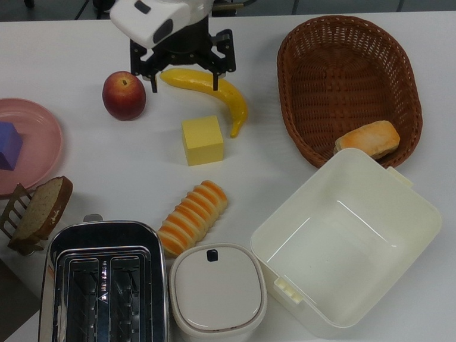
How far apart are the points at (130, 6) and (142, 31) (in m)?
0.036
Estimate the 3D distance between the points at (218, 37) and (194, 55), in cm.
4.0
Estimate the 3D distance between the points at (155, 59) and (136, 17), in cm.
14.3
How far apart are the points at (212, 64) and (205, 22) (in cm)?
8.5
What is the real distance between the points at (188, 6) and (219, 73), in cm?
16.7
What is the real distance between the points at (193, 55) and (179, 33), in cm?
6.5
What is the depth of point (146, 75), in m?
0.770
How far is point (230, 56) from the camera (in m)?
0.742
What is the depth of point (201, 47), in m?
0.724
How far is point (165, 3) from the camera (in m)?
0.606
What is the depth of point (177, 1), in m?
0.605
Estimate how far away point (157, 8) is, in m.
0.606
